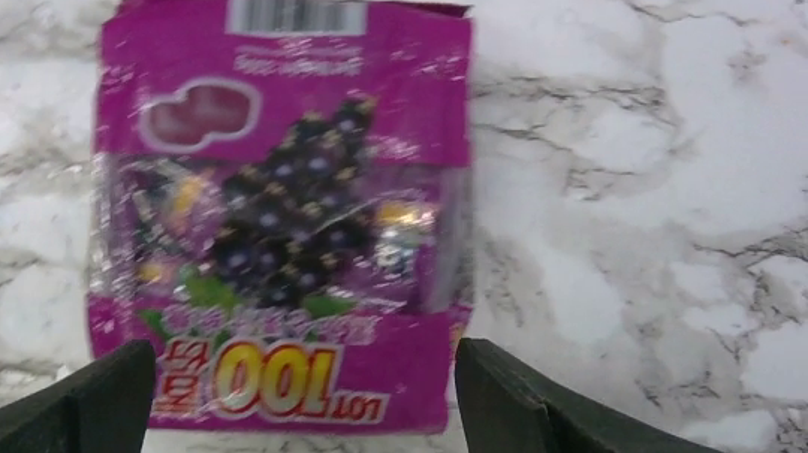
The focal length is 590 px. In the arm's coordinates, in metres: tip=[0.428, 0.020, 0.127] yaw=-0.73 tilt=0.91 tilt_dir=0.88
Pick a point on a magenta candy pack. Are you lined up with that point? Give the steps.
Magenta candy pack: at (280, 235)
Spot straight below the gripper: (316, 333)
Gap right in the image ≈ -0.012 m
Gap up in the image ≈ 0.033 m
Image right, in the arm's axes = (cos(yaw), sin(yaw)) = (cos(-0.73), sin(-0.73)) = (0.745, -0.667)
Image up, in the arm's axes = (-sin(yaw), cos(yaw)) = (0.667, 0.745)
Move = gap right × image right + gap up × image up = -0.012 × (0.745, -0.667) + 0.033 × (0.667, 0.745) = (0.013, 0.033) m
Goal = tip + move = (0.428, 0.020) + (0.013, 0.033) = (0.441, 0.053) m
Length of the move = √(0.013² + 0.033²) = 0.035 m
Lined up (within 0.02 m)? 0.035 ≥ 0.02, so no
